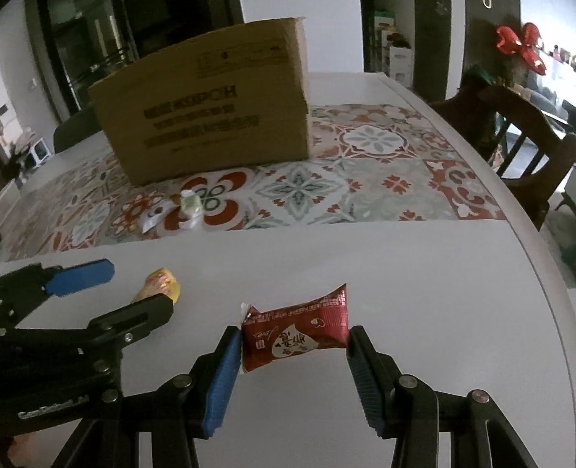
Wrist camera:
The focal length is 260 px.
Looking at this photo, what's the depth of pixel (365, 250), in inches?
6.9in

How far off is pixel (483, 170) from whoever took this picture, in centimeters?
22.8cm

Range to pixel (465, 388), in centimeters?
9.9cm

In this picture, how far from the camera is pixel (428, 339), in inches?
4.9in

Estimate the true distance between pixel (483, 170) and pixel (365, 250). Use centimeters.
19.7cm

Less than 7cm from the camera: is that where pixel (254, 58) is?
no

